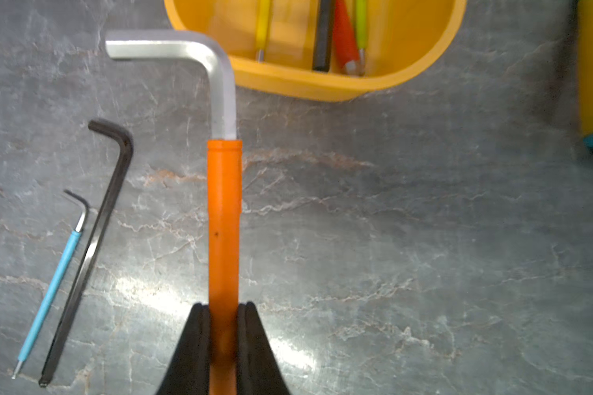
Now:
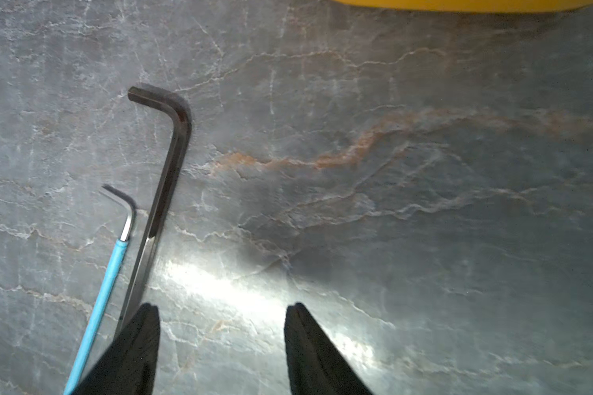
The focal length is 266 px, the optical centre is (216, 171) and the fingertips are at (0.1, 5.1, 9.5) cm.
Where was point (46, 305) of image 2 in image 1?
[7, 286]
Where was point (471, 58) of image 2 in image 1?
[299, 121]
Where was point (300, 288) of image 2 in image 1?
[201, 261]
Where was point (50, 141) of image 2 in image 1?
[22, 155]
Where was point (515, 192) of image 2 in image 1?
[320, 199]
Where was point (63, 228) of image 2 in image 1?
[27, 223]
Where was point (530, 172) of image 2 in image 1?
[327, 187]
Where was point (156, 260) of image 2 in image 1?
[102, 246]
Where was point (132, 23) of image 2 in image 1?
[94, 75]
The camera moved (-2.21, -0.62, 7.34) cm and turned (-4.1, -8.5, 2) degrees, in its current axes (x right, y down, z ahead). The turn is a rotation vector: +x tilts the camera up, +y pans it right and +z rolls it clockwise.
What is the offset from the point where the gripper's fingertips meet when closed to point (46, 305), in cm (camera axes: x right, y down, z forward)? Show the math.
In image 1: (7, 286)
Lens distortion: small
Without the rotation = (7, 286) rotated by (4.1, 8.5, -2) degrees = (72, 260)
Parallax in y = 260 − 305 = -45 px
Pixels from centre = 260 − 171 = 89 px
Depth = (focal length × move down − pixels from centre × move ahead) / parallax = (266 × (-0.62) − 89 × 7.34) / (-45) = (-164.92 − 653.26) / (-45) = -818.18 / (-45) = 18.2 cm
Right of the camera ≈ -11.7 cm
Down from the camera ≈ 8.6 cm
Offset = (right, down, depth) − fingertips = (-11.7, 8.6, 18.2) − (0.1, 5.1, 9.5) = (-11.8, 3.5, 8.7) cm
Between the fingers? no
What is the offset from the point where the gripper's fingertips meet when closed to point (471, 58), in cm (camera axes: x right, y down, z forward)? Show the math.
In image 1: (299, 121)
Lens distortion: small
Without the rotation = (299, 121) rotated by (4.1, 8.5, -2) degrees = (344, 93)
Parallax in x = 344 − 471 = -127 px
Pixels from centre = 344 − 216 = 128 px
Depth = (focal length × move right − pixels from centre × move ahead) / parallax = (266 × (-2.21) − 128 × 7.34) / (-127) = (-587.86 − 939.52) / (-127) = -1527.38 / (-127) = 12.0 cm
Right of the camera ≈ 11.6 cm
Down from the camera ≈ -4.8 cm
Offset = (right, down, depth) − fingertips = (11.6, -4.8, 12.0) − (0.1, 5.1, 9.5) = (11.5, -9.9, 2.5) cm
Between the fingers? no
